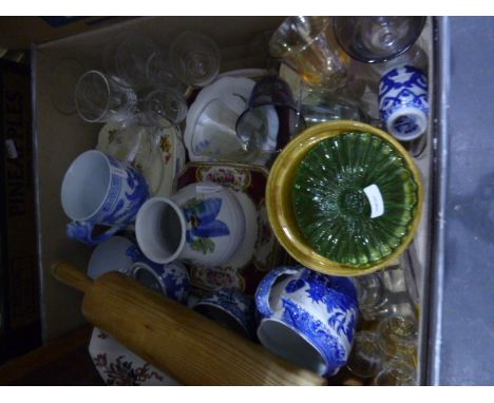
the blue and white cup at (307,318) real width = 4.4 inches
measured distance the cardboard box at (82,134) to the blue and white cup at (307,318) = 18.5 inches
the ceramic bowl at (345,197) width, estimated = 6.4 inches
